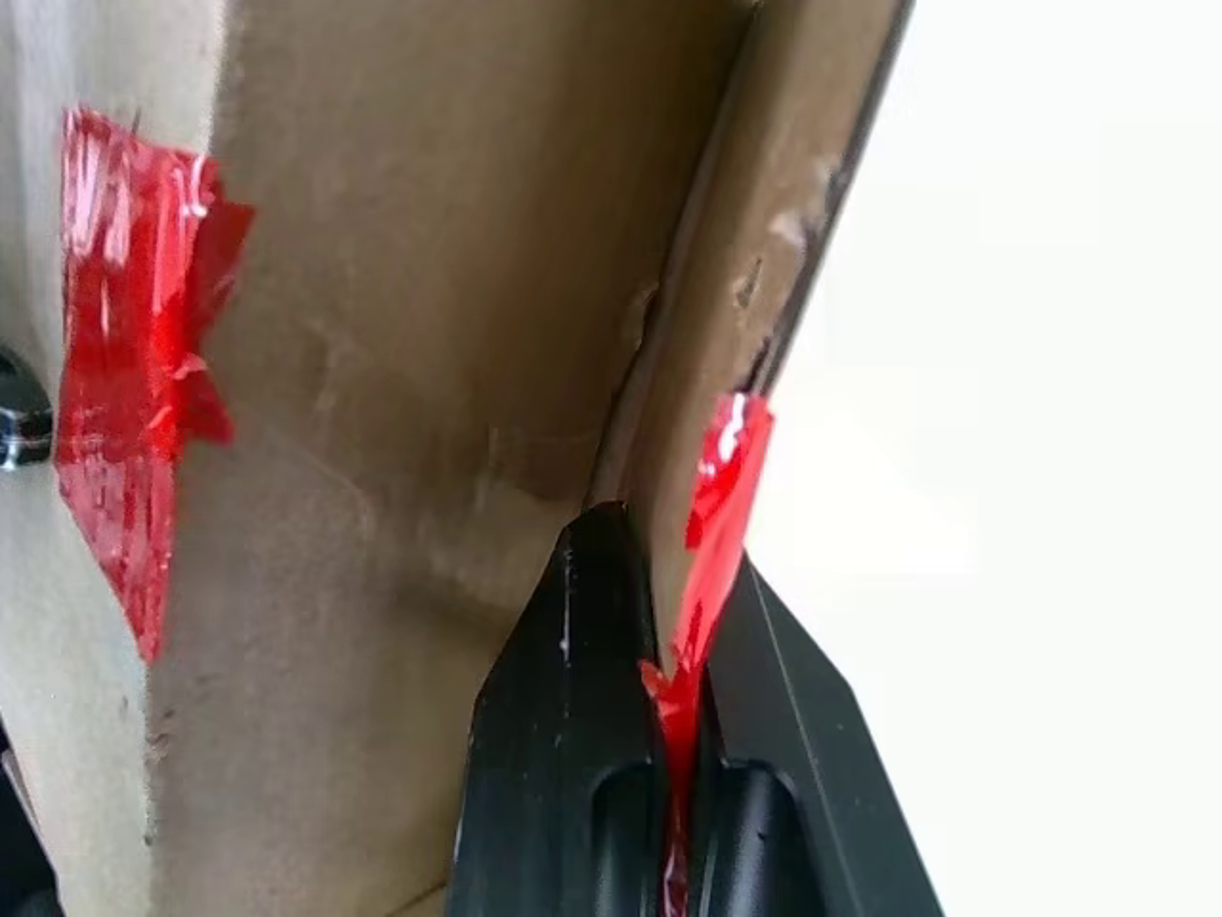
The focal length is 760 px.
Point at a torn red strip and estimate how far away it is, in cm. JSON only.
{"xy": [149, 228], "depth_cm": 6.1}
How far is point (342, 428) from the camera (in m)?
0.074
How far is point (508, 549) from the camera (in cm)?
10.0
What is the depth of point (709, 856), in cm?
6.1
